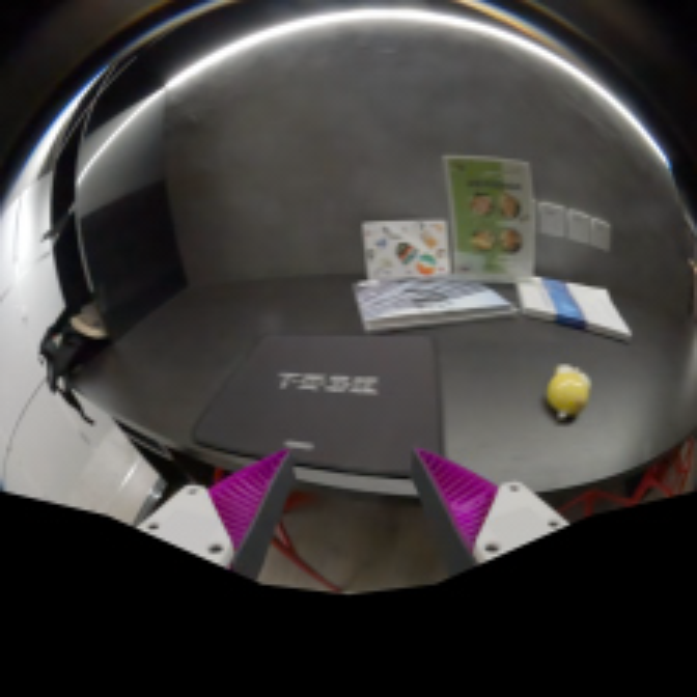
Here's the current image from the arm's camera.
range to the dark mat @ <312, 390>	0.346 m
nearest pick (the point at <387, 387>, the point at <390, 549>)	the point at <387, 387>
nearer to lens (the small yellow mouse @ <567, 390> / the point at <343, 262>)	the small yellow mouse @ <567, 390>
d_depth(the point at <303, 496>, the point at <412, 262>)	0.553 m
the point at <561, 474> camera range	0.188 m
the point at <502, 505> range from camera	0.078 m
